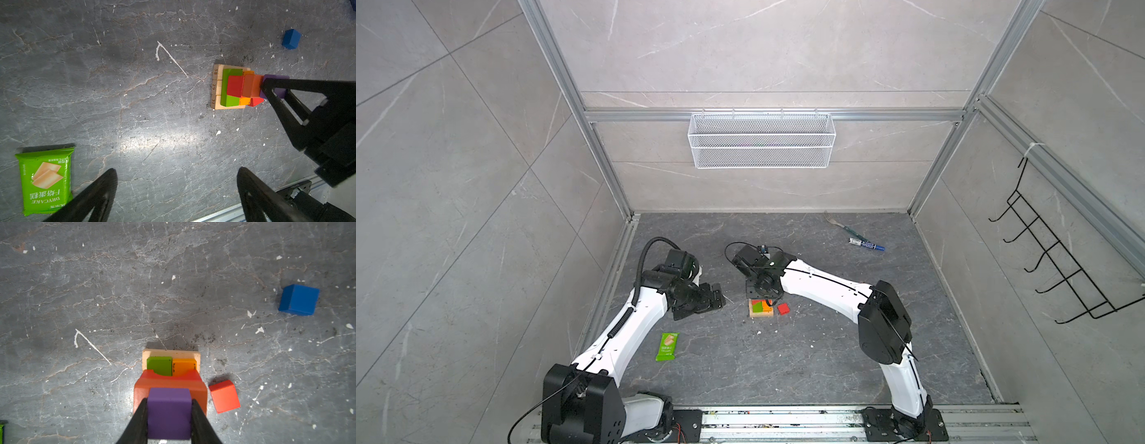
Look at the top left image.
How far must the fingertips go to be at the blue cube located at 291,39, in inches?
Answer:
13.6 in.
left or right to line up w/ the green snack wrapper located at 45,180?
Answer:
Left.
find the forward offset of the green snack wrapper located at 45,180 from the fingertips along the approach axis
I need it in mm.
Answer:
37 mm.
